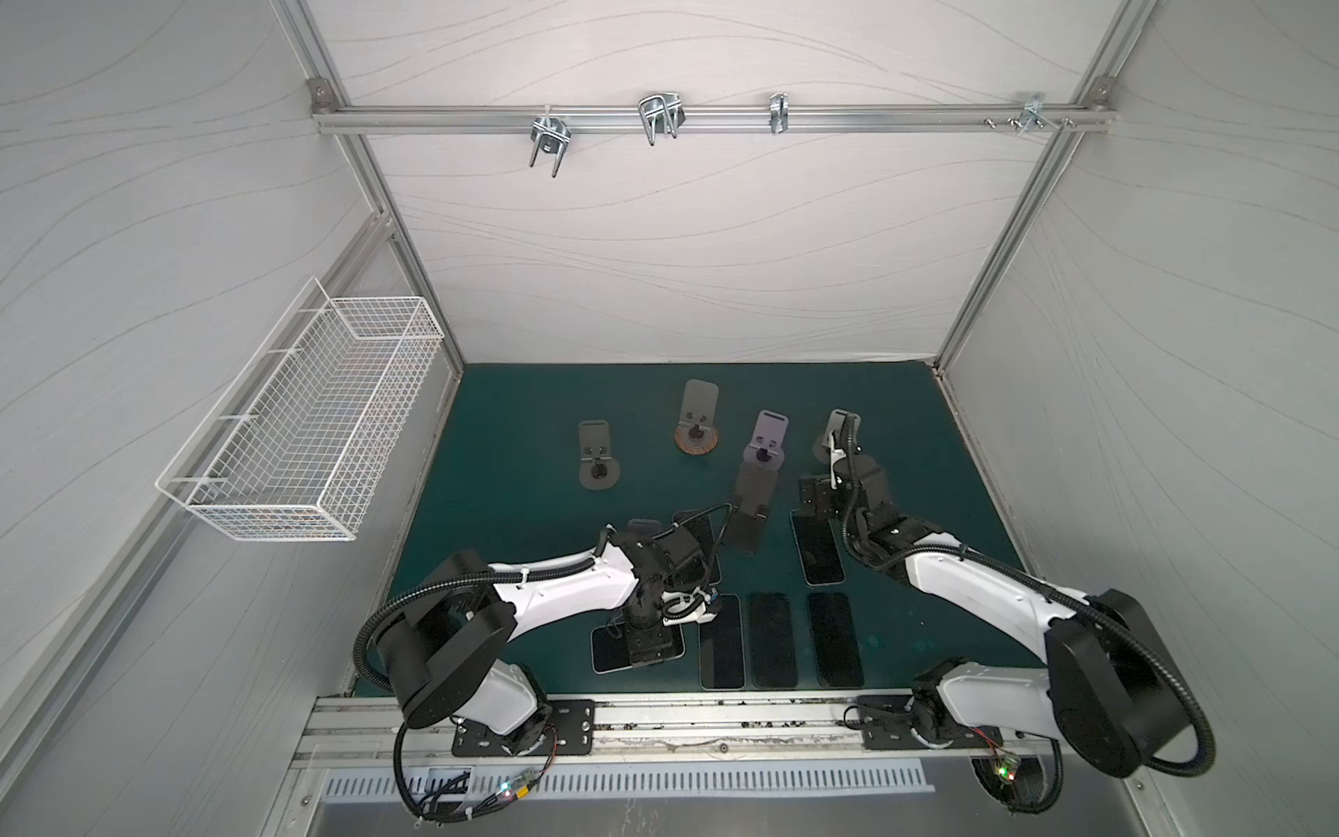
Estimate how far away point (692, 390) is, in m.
1.026
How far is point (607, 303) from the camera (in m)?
1.147
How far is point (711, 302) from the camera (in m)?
1.161
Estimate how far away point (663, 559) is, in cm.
69.0
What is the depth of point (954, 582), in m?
0.562
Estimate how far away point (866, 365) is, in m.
1.299
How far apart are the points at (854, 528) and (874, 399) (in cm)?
57.5
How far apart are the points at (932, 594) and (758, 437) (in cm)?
47.2
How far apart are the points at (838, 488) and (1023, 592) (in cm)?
24.0
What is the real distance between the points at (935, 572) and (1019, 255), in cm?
76.8
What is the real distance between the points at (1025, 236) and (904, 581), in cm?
77.1
